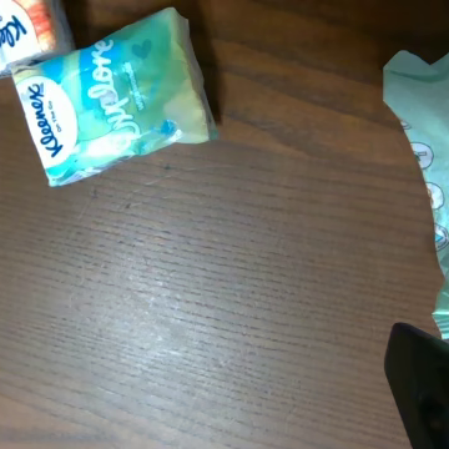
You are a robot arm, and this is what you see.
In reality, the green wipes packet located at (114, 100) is 4 centimetres wide.
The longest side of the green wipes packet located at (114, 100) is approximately 7 centimetres.
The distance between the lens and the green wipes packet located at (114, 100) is 15 centimetres.
